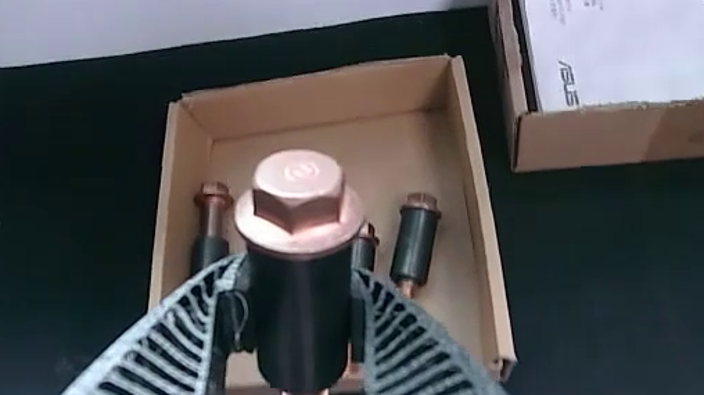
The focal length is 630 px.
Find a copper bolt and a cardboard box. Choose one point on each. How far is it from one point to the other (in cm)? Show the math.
Copper bolt: at (214, 201), depth ≈ 33.2 cm
Cardboard box: at (395, 119), depth ≈ 35.3 cm
Offset in the image plane ≈ 10.9 cm
Depth offset = 35.3 − 33.2 = 2.1 cm
Straight-line distance = √(offset in the image plane² + depth offset²) = √(10.9² + 2.1²) = 11.1 cm
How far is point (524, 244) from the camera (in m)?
0.31
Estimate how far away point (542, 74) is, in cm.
30.8
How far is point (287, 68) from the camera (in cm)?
39.4
